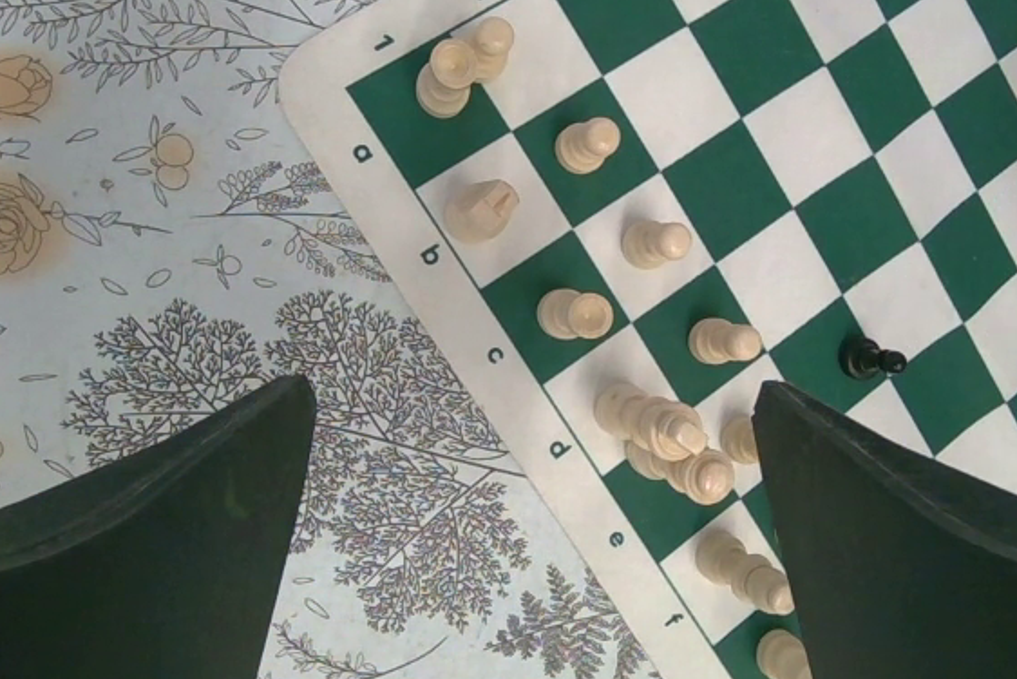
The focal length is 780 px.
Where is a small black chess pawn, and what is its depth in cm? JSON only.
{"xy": [867, 361], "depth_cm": 27.8}
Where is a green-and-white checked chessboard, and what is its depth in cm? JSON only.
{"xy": [893, 82], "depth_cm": 28.9}
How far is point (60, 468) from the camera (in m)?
0.217
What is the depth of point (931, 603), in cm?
8.3
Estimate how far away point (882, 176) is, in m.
0.287
